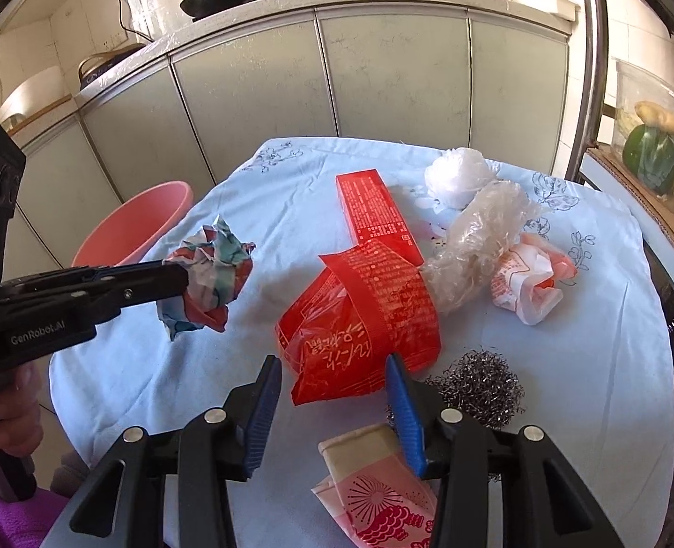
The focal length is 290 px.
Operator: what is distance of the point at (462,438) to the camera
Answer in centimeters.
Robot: Roughly 6.4 cm from the viewpoint.
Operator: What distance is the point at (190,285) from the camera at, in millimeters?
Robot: Maybe 154 mm.
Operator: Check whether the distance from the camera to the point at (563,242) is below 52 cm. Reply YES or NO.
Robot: YES.
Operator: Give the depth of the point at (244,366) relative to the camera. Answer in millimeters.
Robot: 176 mm or so.
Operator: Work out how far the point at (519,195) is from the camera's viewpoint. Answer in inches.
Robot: Roughly 6.1 in from the viewpoint.
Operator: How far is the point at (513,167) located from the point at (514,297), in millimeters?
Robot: The distance is about 209 mm.
